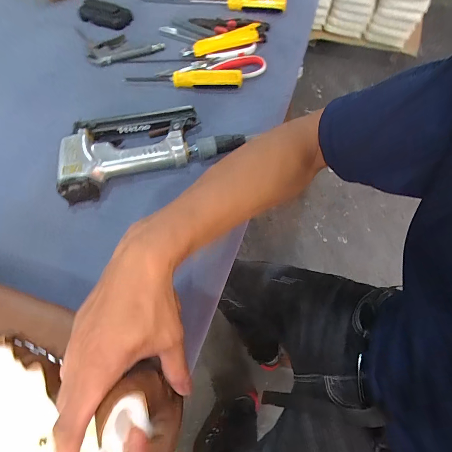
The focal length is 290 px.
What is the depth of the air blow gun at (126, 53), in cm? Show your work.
Opposite edges: (86, 57), (165, 49)
True size ≈ 14.6 cm
Size in pixels = √((165 − 86)² + (57 − 49)²) = 79 px
Depth = focal length × true size ÷ size in pixels = 290 × 14.6 ÷ 79 = 53.6 cm
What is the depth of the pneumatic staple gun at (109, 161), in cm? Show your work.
Opposite edges: (64, 199), (244, 135)
True size ≈ 27.6 cm
Size in pixels = √((244 − 64)² + (199 − 135)²) = 191 px
Depth = focal length × true size ÷ size in pixels = 290 × 27.6 ÷ 191 = 41.9 cm
